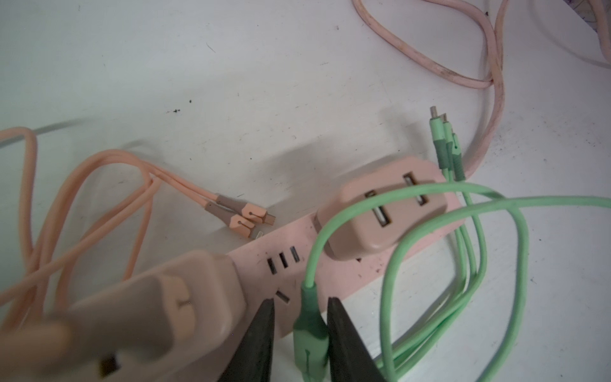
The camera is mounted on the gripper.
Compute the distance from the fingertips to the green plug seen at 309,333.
around 1.1 cm

